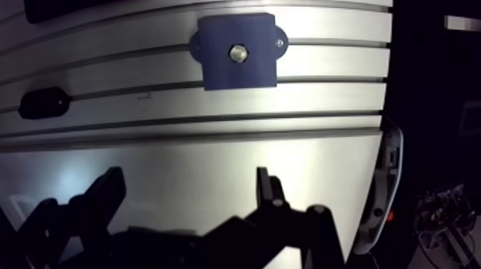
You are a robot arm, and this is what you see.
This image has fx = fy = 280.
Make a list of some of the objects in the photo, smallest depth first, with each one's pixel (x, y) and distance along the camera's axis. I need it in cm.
1. blue square block: [217, 34]; 24.9 cm
2. black oval plastic part: [49, 102]; 34.2 cm

